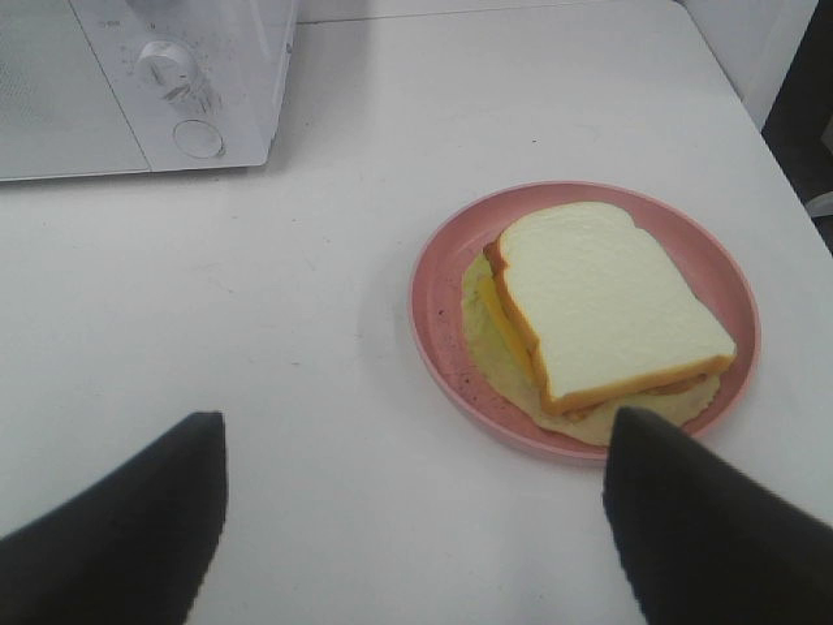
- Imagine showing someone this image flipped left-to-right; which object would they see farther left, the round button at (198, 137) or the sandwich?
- The sandwich.
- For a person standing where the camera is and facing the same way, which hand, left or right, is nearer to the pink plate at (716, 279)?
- Right.
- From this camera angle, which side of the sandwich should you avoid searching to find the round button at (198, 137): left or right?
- Right.
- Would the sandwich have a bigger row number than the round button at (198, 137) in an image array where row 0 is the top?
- Yes.
